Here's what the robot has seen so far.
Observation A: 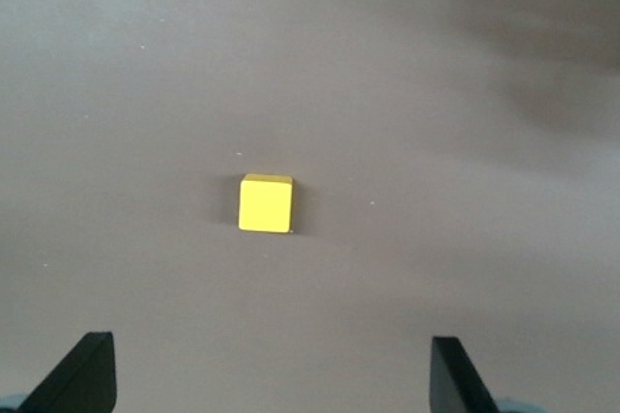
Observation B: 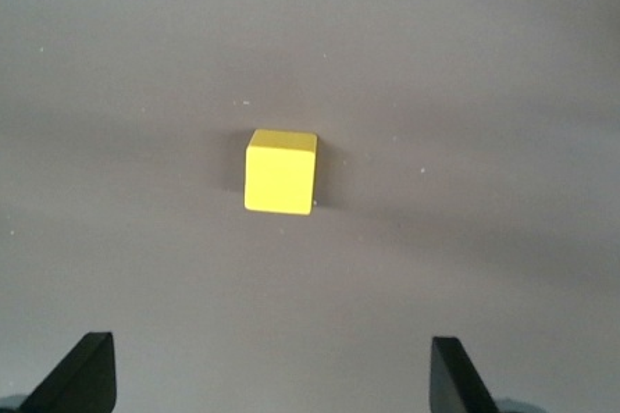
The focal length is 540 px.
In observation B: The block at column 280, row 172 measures 0.051 m across.
